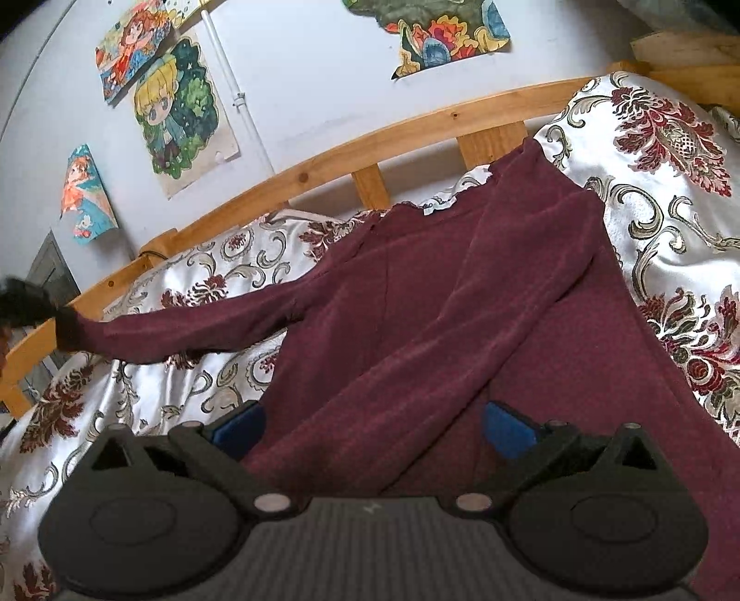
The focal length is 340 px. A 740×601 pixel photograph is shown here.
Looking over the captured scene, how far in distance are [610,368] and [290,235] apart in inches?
20.71

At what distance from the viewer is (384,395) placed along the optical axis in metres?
0.24

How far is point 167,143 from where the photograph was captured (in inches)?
24.84

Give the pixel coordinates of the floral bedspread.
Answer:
(670,221)

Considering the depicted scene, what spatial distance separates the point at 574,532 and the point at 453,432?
15.7 cm

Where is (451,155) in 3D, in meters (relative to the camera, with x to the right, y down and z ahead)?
(0.128, -0.279, 0.515)

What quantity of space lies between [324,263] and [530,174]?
292mm

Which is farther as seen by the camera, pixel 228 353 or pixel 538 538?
pixel 228 353

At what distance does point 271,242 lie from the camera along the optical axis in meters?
0.57

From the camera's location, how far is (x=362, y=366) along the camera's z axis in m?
0.29

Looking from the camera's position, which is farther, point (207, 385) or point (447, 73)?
point (447, 73)

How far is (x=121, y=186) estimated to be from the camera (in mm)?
710

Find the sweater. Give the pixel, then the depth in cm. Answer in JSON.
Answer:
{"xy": [416, 334], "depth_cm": 29.5}

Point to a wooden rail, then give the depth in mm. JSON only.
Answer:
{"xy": [416, 125], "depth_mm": 486}

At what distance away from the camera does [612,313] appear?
200 mm

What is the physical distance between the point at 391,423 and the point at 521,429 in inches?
4.93

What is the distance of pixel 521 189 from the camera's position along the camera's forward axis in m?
0.32

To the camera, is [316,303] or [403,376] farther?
[316,303]

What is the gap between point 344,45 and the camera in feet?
1.59

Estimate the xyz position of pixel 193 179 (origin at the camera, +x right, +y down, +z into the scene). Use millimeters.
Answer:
(-421, -334, 670)
